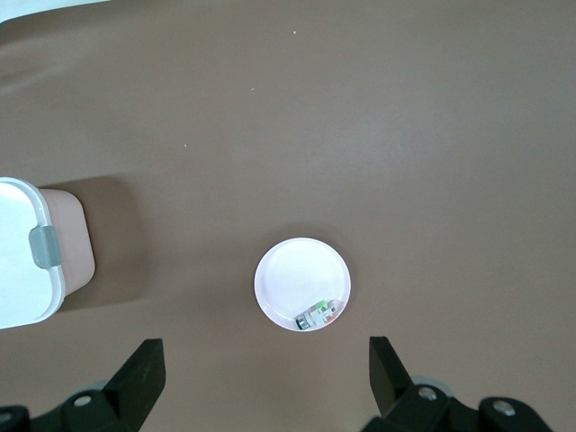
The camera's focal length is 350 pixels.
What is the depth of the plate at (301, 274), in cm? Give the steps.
True size ≈ 18.3 cm
Edge pixels: (255, 284), (350, 284)
Apparent size = 350 − 255 = 95 px
Distance from the camera = focal length × true size / apparent size = 350 × 18.3 / 95 = 67.4 cm
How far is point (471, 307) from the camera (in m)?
0.668
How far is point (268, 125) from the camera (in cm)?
65.7
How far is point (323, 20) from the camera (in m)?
0.633
